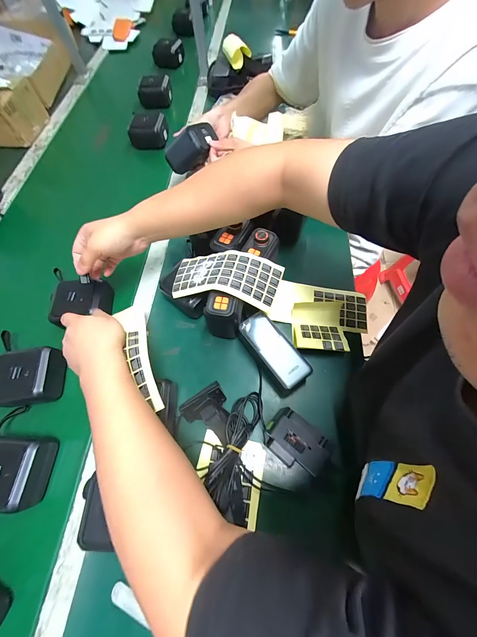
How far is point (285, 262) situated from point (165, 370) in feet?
1.16

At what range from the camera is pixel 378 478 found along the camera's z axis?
0.746 ft

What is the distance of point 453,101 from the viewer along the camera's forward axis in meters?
0.36

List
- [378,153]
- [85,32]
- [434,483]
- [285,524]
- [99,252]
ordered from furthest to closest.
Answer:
[85,32] → [99,252] → [285,524] → [378,153] → [434,483]

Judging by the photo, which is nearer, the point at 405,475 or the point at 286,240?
the point at 405,475

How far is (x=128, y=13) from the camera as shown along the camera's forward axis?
1.16 metres

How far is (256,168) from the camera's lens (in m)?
0.32

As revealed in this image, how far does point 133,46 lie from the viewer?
1.04 meters

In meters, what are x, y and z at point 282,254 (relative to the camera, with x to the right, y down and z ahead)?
(0.099, -0.145, 0.557)

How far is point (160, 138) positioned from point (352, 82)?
19.25 inches

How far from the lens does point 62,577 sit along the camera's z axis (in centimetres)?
32.1

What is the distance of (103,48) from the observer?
0.98 m

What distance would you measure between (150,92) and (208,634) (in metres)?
1.10

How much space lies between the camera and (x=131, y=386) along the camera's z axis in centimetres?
29.4

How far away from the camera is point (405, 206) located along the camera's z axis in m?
0.22

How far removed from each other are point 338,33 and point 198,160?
1.390 feet

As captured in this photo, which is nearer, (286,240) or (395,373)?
(395,373)

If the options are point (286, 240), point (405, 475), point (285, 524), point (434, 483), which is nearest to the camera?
point (434, 483)

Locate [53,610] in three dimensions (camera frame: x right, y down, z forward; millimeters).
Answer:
(-233, 367, 309)

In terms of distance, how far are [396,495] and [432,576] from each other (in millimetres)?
69

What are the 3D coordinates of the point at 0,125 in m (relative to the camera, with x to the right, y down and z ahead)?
(-0.632, -0.512, 0.653)

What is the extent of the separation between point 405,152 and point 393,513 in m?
0.30

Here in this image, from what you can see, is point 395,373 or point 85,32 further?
point 85,32
